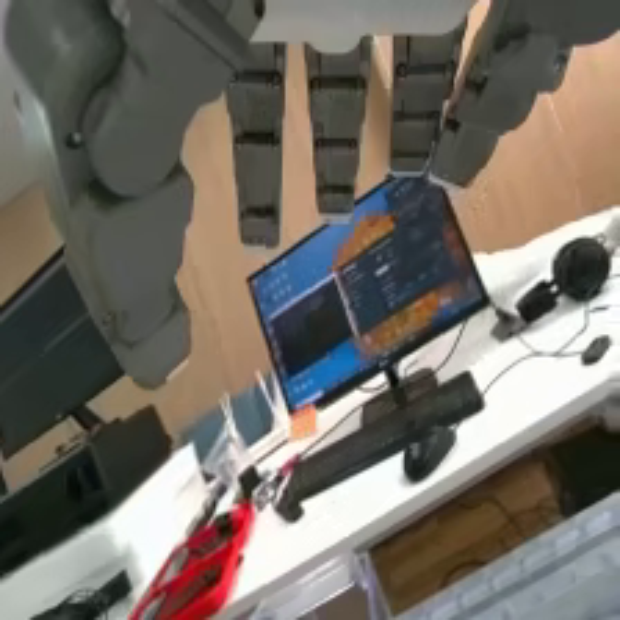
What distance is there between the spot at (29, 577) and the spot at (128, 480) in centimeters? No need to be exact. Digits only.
26
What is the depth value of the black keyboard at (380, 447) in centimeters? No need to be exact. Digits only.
74
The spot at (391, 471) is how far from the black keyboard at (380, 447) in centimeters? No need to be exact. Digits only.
8
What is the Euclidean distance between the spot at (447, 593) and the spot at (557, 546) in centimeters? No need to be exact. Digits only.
8
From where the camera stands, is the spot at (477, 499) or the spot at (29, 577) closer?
spot at (29, 577)
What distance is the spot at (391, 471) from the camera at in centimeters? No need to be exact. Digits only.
67
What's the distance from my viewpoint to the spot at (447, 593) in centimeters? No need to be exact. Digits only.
29
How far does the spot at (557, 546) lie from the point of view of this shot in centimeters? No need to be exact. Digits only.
27
